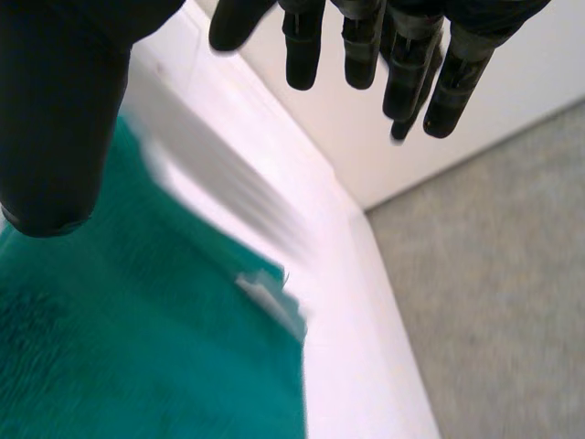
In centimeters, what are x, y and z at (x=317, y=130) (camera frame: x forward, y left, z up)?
(67.9, -5.3, 16.2)

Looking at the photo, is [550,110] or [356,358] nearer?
[356,358]

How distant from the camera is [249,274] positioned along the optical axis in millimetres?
301

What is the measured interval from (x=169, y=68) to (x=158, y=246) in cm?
20.9

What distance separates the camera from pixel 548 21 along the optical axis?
2.003 feet

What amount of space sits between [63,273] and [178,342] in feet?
0.24

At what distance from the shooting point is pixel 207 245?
0.27 m

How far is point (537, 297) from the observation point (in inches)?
22.21

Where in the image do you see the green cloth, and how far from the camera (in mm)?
(138,358), 180 mm

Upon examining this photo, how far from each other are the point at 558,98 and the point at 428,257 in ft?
1.30

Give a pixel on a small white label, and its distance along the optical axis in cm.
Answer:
[266,294], 30.8 cm

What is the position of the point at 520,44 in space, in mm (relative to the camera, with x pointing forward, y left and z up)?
(631, -409, 304)

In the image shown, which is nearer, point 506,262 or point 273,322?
point 273,322

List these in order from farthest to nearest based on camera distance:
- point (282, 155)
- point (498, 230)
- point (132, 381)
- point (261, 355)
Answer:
point (498, 230)
point (282, 155)
point (261, 355)
point (132, 381)

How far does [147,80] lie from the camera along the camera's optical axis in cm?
30.8

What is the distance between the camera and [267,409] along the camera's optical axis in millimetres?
243

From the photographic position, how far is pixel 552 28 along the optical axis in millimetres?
618

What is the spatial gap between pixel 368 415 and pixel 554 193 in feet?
1.76

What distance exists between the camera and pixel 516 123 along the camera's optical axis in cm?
72.6
